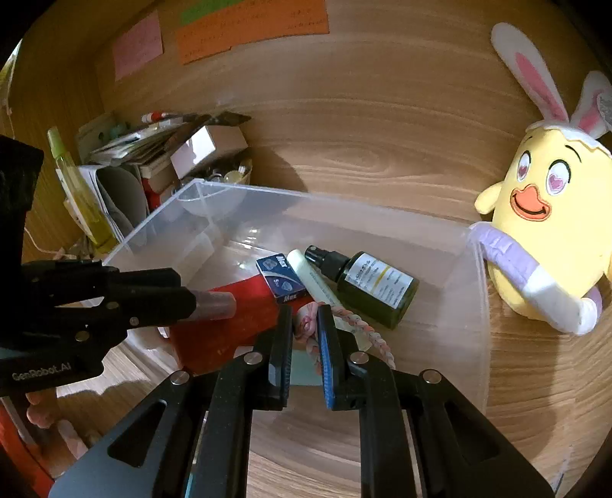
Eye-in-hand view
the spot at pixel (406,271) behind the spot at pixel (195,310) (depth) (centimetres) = 6.0
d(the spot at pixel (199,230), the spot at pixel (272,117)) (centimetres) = 16.0
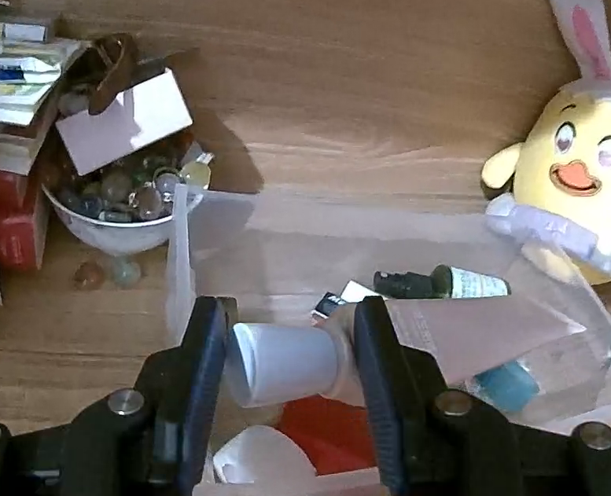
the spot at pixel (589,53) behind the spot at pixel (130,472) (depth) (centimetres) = 28.4
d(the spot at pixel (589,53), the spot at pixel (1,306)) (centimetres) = 49.2
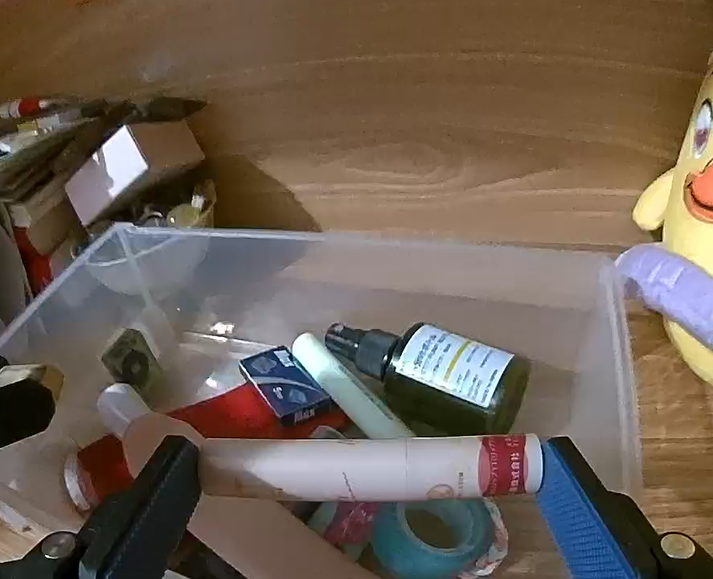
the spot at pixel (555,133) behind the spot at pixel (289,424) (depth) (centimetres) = 6.0
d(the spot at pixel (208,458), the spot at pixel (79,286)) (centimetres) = 16.9
